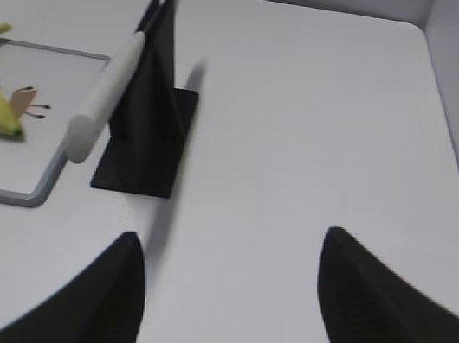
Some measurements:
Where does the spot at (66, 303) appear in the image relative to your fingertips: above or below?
below
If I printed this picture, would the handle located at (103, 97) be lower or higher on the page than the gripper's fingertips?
higher
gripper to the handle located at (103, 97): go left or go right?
left
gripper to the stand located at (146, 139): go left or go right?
left
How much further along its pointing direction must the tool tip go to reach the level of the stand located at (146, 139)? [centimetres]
approx. 28.1 cm
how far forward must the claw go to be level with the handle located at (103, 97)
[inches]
approx. 7.1 in
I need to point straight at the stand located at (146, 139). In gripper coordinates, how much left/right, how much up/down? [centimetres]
7.8 cm left; 6.1 cm down
